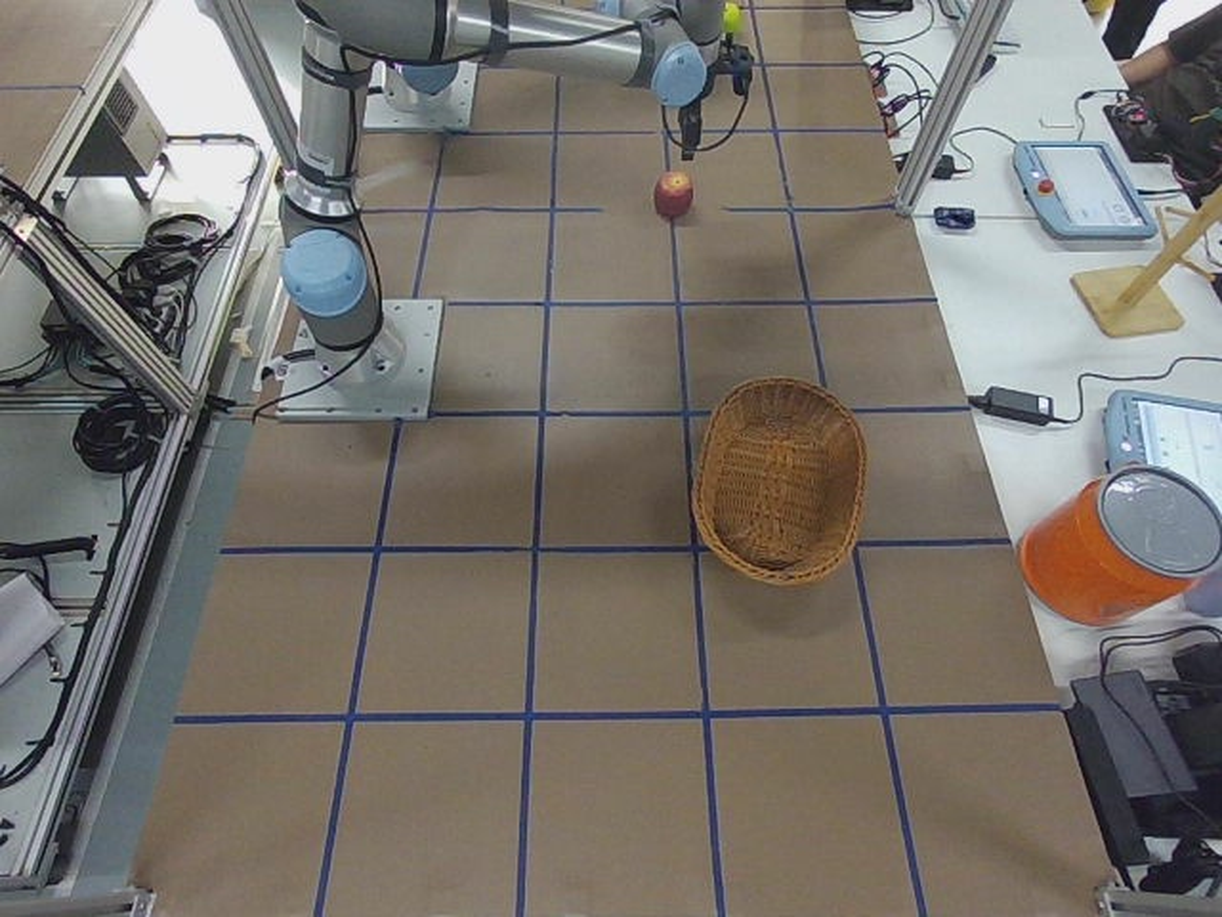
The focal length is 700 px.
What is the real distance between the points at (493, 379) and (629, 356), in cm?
24.0
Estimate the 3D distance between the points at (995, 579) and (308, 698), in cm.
98.8
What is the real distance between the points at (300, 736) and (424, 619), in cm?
21.2
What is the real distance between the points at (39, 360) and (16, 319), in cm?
19.2
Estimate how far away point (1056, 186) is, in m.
1.502
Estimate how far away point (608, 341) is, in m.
1.257
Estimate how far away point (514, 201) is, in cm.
143.7
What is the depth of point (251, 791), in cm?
90.3
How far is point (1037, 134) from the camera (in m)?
1.636
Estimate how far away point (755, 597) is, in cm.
102.6
